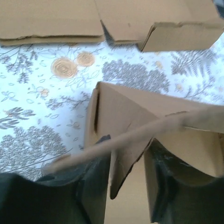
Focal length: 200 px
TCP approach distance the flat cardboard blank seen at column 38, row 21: 231 millimetres
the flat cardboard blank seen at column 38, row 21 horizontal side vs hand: left
